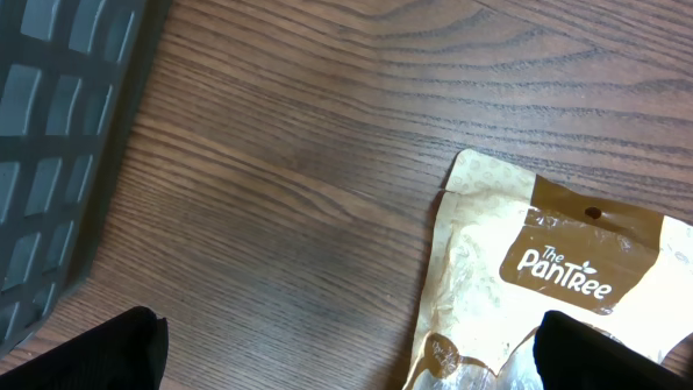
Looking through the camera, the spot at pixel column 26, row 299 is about 0.18 m away.
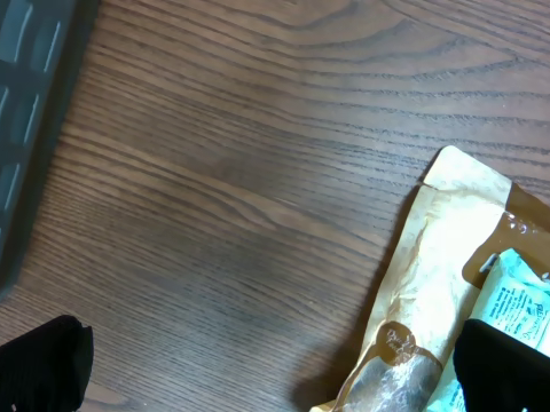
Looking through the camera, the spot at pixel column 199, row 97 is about 0.22 m away.
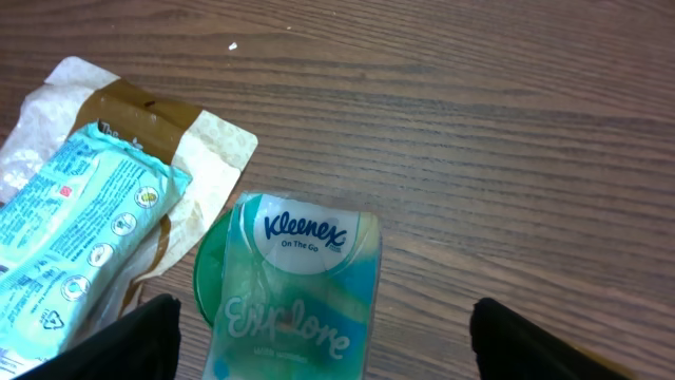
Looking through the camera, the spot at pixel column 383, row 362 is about 0.21 m away.
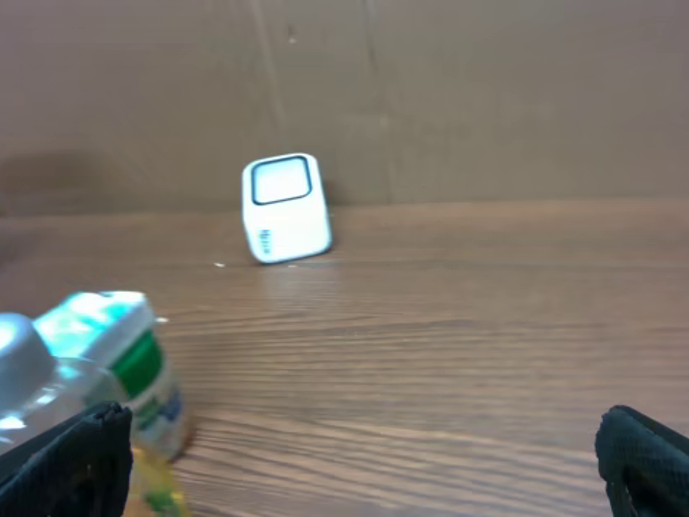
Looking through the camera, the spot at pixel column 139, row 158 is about 0.75 m away.
